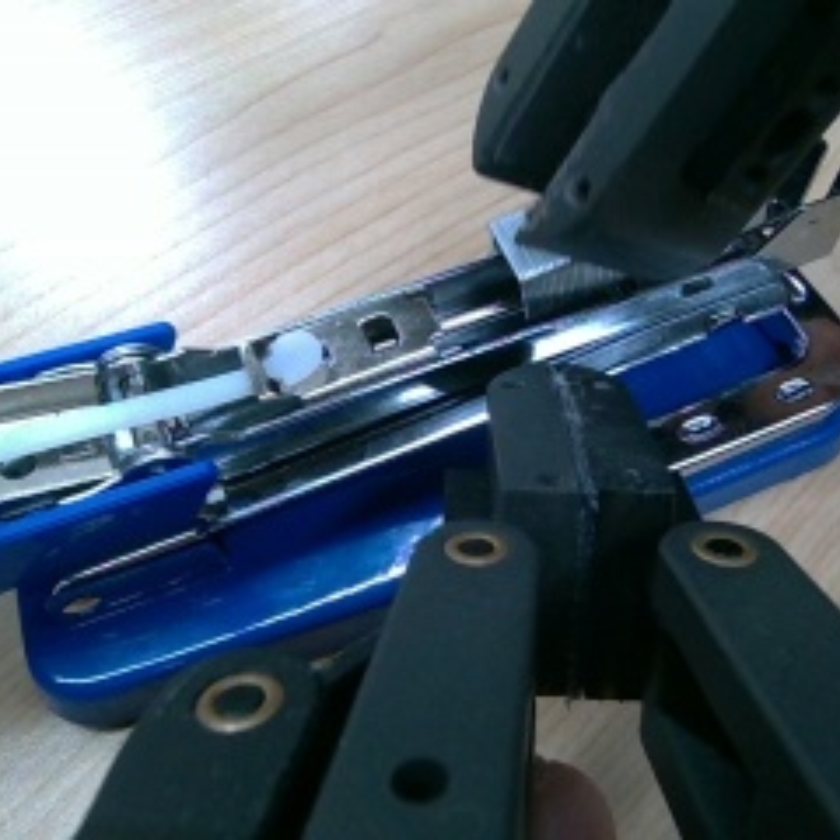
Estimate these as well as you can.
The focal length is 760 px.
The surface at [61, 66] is 0 millimetres above the table.
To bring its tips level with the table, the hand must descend 15 millimetres.
